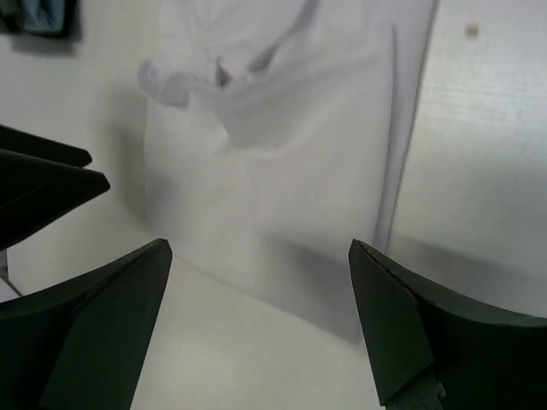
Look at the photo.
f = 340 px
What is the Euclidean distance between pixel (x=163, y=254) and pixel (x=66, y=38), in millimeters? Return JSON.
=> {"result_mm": 407}
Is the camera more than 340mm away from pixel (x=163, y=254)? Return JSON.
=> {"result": false}
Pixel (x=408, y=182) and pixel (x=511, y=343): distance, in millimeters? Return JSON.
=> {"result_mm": 162}
